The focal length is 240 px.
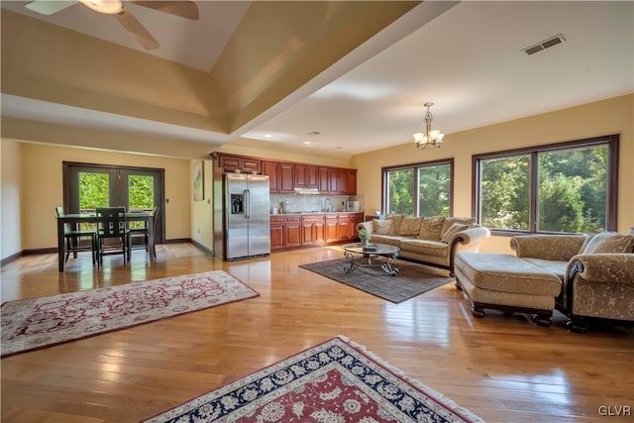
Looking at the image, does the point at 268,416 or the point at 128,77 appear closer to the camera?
the point at 268,416

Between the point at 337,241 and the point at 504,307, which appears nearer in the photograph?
the point at 504,307

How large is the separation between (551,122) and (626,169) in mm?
1132

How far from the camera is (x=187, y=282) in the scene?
11.4ft

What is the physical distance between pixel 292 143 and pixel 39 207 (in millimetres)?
5535

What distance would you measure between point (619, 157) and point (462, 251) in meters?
2.33

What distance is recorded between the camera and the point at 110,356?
1834mm

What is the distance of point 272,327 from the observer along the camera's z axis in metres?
2.25

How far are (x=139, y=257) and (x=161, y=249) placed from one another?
858 mm

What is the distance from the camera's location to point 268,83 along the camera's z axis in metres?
3.06

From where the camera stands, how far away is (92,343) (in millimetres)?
2002

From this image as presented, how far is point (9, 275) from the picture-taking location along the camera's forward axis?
368 centimetres

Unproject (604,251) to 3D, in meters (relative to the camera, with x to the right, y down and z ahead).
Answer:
(2.77, 0.38, 2.33)

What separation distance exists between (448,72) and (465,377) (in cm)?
288

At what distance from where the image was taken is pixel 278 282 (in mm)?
3512

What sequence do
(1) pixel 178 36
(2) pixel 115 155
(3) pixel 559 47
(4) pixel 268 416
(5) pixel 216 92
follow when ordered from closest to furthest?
(4) pixel 268 416 < (3) pixel 559 47 < (1) pixel 178 36 < (5) pixel 216 92 < (2) pixel 115 155

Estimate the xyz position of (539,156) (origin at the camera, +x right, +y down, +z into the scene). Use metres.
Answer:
(3.72, -0.93, 4.06)

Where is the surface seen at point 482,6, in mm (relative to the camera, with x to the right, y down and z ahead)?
(1221, -1509, 1787)

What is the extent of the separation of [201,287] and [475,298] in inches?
129

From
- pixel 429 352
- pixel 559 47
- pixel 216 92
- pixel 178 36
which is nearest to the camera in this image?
pixel 429 352

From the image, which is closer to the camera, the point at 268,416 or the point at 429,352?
the point at 268,416

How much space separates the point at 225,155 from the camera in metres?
5.00

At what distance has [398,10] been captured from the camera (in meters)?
1.54
